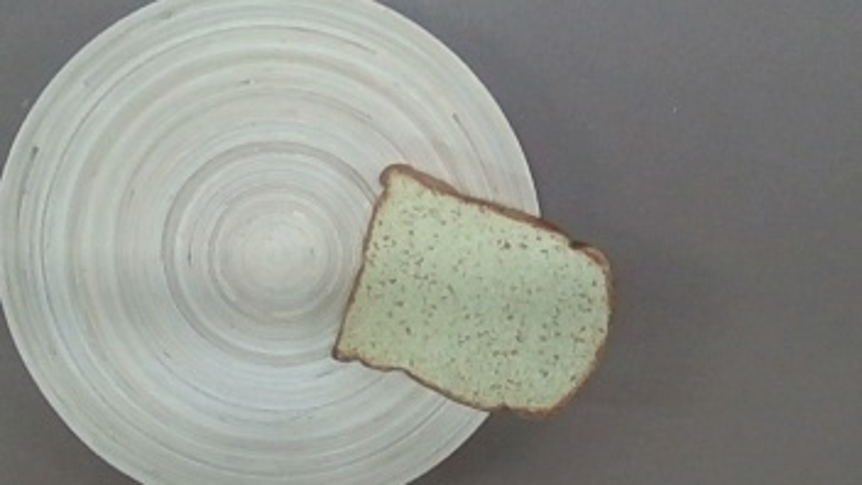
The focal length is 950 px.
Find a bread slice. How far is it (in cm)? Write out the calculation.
Position in the image: (481, 302)
Endpoints: (363, 259), (604, 344)
Size in pixels = sqrt((604 - 363)^2 + (344 - 259)^2) = 256 px
Real size: about 14.0 cm
Distance from the camera = focal length * real size / size in pixels = 950 * 14.0 / 256 = 52.0 cm
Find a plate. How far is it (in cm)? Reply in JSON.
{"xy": [192, 172], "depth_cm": 53.6}
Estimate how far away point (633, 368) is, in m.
0.585
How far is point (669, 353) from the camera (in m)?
0.583
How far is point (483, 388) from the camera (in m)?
0.527
